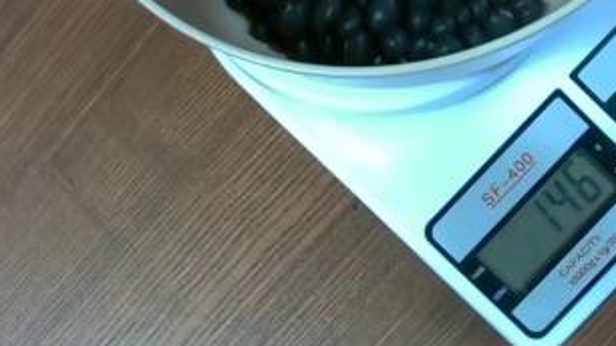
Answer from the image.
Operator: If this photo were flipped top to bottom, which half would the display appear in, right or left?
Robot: right
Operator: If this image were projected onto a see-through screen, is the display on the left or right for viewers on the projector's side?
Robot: right
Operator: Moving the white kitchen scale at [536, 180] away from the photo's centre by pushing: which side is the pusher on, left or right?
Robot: left
